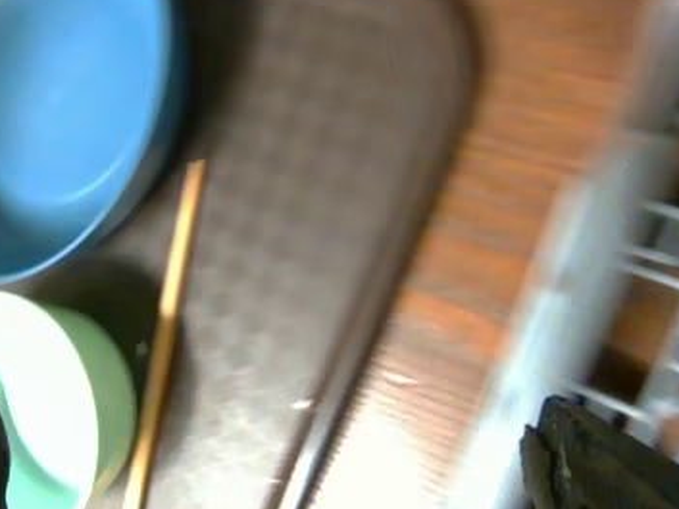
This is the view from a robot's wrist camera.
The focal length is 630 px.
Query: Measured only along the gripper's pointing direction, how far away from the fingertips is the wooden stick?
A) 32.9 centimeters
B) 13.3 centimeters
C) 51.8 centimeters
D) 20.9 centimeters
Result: D)
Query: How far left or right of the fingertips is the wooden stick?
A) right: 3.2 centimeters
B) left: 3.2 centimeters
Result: B)
